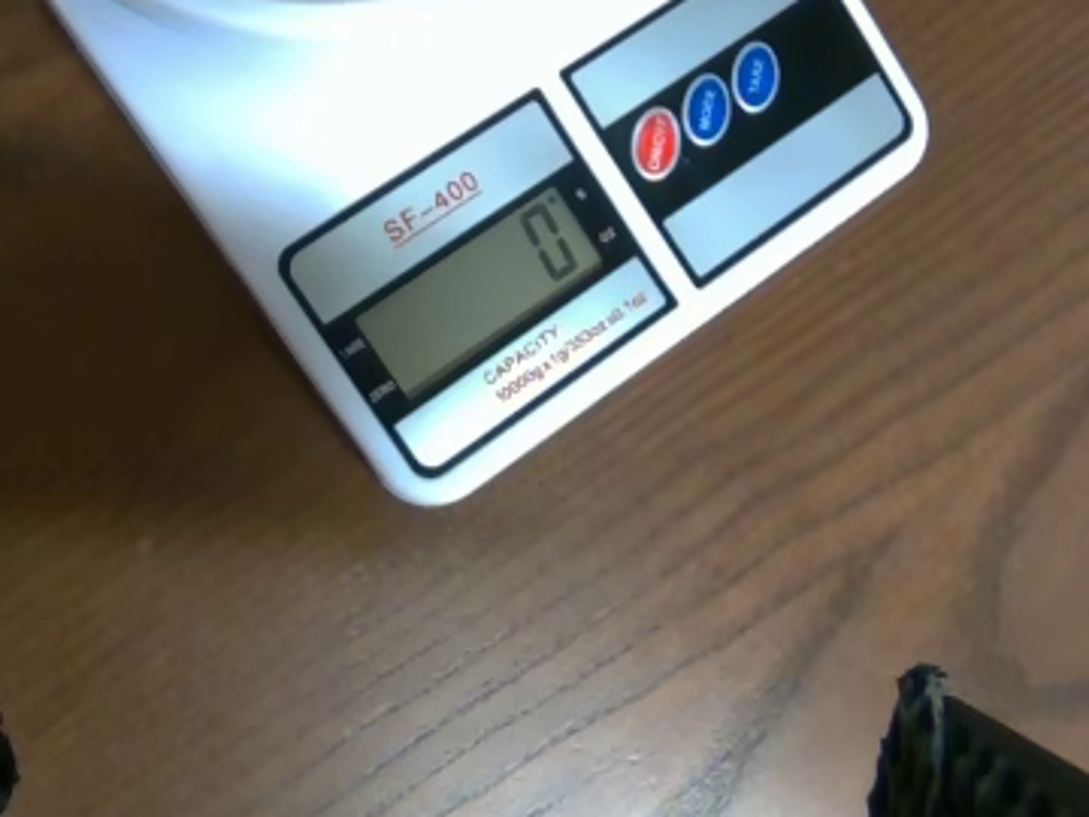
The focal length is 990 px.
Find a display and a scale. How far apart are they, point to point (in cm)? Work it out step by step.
Display: pixel (524, 258), depth ≈ 20.5 cm
Scale: pixel (506, 161), depth ≈ 20.5 cm
Gap across the image ≈ 2.1 cm
Depth gap = 20.5 - 20.5 = 0.0 cm
Distance = √(gap across the image² + depth gap²) = √(2.1² + 0.0²) = 2.1 cm
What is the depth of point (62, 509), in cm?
20.5
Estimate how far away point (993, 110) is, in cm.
24.5
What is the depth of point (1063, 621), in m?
0.229
